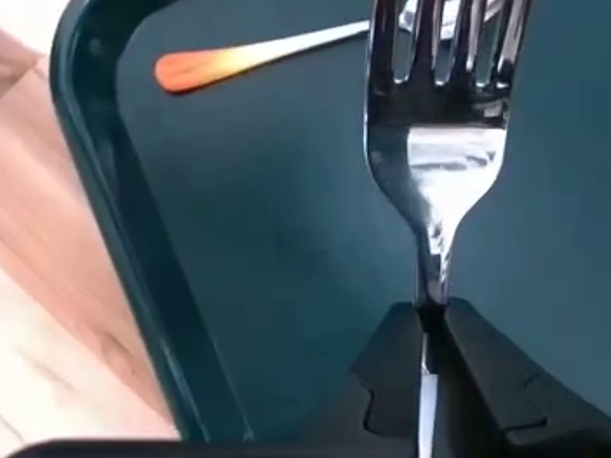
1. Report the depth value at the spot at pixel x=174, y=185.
Approx. 264mm
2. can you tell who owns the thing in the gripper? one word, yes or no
No
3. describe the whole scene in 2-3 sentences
A dark gripper holds a shiny metal fork above a dark green tray. Another utensil with an orange-tipped handle lies on the tray, its head partly hidden behind the fork. A light wood-look surface shows at the left.
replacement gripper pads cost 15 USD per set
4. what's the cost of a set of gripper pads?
15 USD per set
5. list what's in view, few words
fork, orange-handled utensil, dark green tray, gripper, wood-look surface
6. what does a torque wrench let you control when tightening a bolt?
the tightening torque
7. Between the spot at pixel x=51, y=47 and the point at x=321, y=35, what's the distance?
Approx. 132mm
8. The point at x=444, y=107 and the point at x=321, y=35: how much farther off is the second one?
Approx. 164mm
